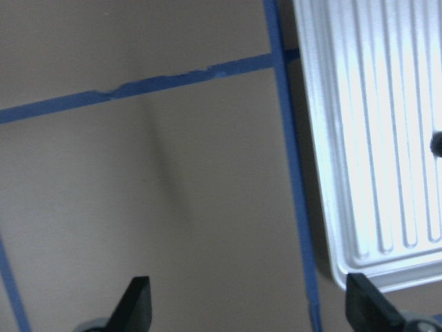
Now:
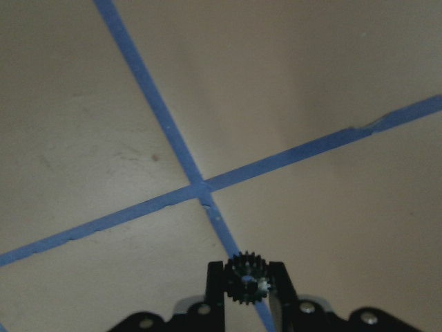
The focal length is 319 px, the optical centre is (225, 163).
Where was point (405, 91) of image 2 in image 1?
[140, 69]
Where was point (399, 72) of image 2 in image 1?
[135, 51]
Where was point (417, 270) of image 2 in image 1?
[158, 242]
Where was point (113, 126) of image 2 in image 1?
out of view
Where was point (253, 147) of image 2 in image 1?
[12, 95]
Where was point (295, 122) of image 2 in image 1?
[50, 78]
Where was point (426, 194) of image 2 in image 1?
[161, 165]
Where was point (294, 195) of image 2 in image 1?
[47, 147]
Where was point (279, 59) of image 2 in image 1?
[38, 20]
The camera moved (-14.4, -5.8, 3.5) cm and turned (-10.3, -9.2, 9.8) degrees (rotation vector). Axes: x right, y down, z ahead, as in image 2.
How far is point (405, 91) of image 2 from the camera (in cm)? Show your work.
In image 1: (140, 69)
Lens distortion: small
Corrected for the turn = (140, 69) rotated by (10.3, 9.2, -9.8) degrees = (169, 20)
Disparity in x = 169 − 405 = -236 px
Pixels from centre = 169 − 225 = -56 px
Depth = (focal length × move right − pixels from centre × move ahead) ÷ disparity = (319 × (-14.4) − (-56) × 3.5) ÷ (-236) = (-4593.6 − (-196)) ÷ (-236) = -4397.6 ÷ (-236) = 18.6 cm
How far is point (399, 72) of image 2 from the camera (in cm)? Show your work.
In image 1: (135, 51)
Lens distortion: small
Corrected for the turn = (135, 51) rotated by (10.3, 9.2, -9.8) degrees = (160, 1)
Disparity in x = 160 − 399 = -239 px
Pixels from centre = 160 − 225 = -65 px
Depth = (focal length × move right − pixels from centre × move ahead) ÷ disparity = (319 × (-14.4) − (-65) × 3.5) ÷ (-239) = (-4593.6 − (-227.5)) ÷ (-239) = -4366.1 ÷ (-239) = 18.3 cm
